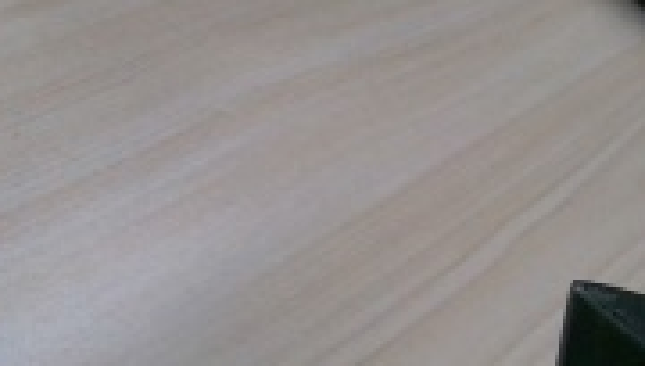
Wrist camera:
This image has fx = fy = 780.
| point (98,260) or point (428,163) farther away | point (428,163) |
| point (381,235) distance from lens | 18.6 cm |
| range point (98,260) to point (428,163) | 9.1 cm |
